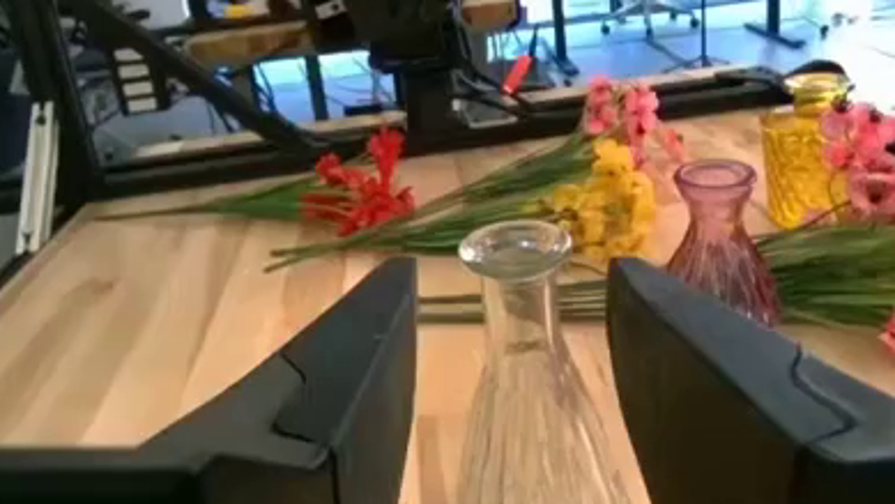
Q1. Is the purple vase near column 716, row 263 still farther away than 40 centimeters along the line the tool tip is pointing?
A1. Nope.

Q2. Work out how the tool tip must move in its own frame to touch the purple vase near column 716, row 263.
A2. Go 11.4 centimeters right, 11.5 centimeters down and 22.7 centimeters forward.

